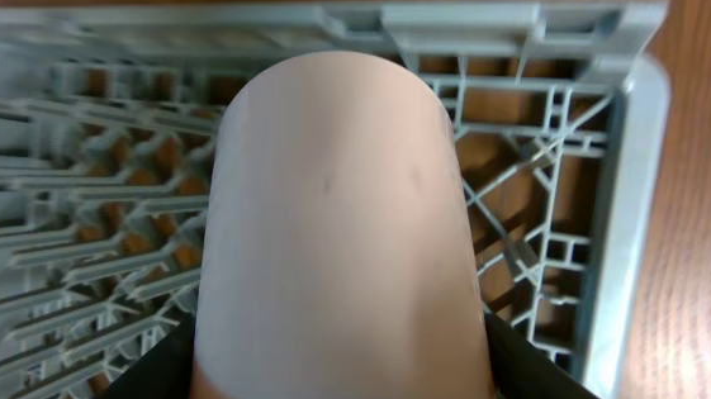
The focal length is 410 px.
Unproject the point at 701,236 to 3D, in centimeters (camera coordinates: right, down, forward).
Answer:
(19.5, 2.1, 23.3)

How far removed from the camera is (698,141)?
230 mm

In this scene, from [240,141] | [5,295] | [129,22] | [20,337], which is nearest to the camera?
[240,141]

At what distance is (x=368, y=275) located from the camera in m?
0.074

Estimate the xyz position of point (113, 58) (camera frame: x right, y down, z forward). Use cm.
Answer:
(-18.8, -10.9, 31.4)

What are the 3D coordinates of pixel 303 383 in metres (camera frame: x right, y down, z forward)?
(-0.009, 0.030, 0.067)

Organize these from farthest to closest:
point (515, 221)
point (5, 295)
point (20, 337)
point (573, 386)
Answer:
point (5, 295)
point (20, 337)
point (515, 221)
point (573, 386)

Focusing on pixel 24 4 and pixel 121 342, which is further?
pixel 24 4

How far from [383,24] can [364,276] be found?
149 millimetres

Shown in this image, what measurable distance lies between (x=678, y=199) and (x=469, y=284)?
0.217 metres

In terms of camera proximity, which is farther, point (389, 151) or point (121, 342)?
point (121, 342)

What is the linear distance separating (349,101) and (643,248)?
0.745 feet

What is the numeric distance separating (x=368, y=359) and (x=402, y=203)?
3.0 cm

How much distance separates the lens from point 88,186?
0.340 m

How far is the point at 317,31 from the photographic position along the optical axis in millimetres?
203

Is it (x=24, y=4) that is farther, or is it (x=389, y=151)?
(x=24, y=4)

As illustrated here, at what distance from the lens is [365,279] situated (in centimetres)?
7.3

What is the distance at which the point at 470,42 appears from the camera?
194mm

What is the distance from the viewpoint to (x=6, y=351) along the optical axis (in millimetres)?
358

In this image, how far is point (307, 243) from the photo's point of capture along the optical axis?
7.5cm

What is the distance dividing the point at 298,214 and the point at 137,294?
0.964 ft

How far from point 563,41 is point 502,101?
0.249ft

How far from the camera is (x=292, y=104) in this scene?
0.296ft
